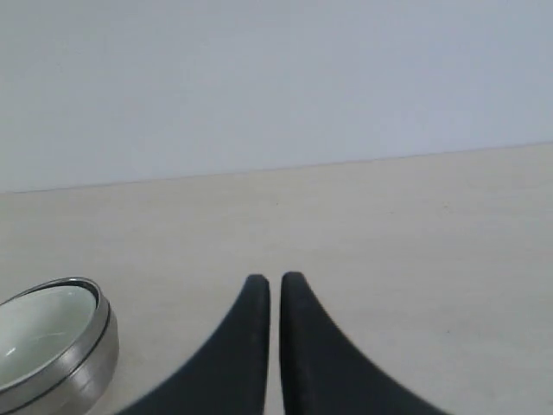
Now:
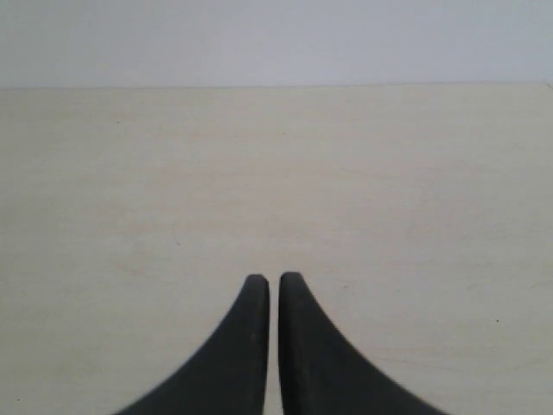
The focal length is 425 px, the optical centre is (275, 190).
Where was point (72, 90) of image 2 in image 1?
[238, 175]
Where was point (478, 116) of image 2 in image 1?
out of view
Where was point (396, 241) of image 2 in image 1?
out of view
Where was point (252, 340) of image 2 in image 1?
on the gripper
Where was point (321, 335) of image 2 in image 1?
on the gripper
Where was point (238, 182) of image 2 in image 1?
[404, 264]
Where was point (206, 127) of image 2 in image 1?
[363, 204]
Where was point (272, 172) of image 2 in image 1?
[440, 252]
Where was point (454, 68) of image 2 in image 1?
out of view
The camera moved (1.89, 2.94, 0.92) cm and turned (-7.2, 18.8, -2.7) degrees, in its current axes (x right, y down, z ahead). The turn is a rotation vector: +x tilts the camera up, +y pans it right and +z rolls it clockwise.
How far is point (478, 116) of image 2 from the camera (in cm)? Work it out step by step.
In image 1: out of view, so can't triangulate
Estimated depth ≈ 54.9 cm
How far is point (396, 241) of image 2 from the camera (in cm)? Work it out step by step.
In image 1: out of view, so can't triangulate
Estimated depth ≈ 36.9 cm
